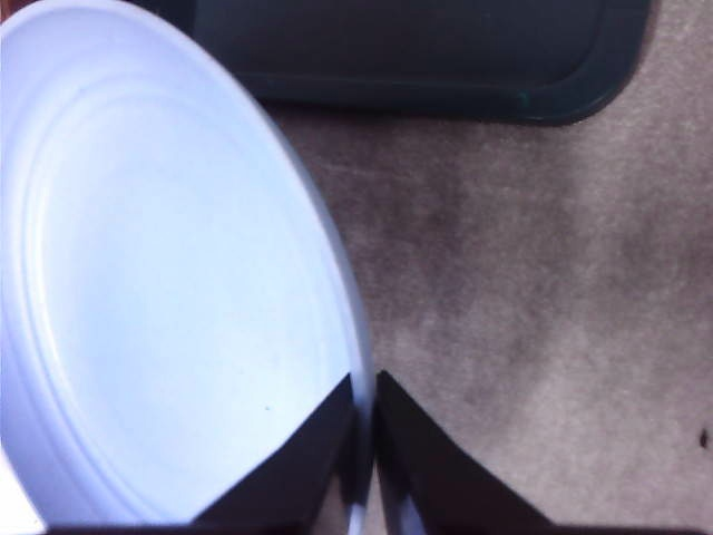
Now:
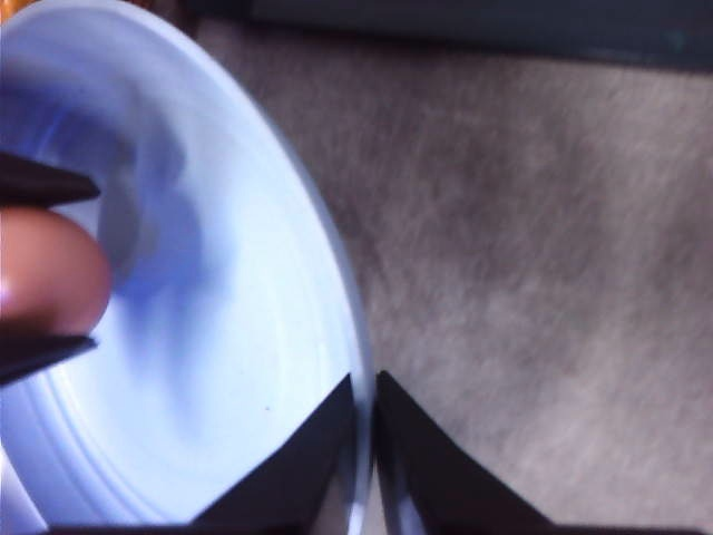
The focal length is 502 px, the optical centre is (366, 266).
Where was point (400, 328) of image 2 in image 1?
hidden
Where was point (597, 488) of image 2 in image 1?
hidden
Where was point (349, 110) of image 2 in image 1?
hidden
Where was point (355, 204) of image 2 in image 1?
hidden
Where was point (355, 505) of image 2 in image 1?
moved
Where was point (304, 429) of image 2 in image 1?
on the gripper
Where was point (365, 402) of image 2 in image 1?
on the gripper
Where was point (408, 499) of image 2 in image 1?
on the gripper
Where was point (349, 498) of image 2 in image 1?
on the gripper
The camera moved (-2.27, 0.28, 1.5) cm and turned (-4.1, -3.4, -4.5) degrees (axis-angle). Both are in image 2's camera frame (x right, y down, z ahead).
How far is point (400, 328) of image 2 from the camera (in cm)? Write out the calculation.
Same point in image 1: hidden, so can't triangulate
Estimated depth ≈ 19.8 cm
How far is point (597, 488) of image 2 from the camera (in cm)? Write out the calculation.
Same point in image 1: hidden, so can't triangulate
Estimated depth ≈ 16.2 cm
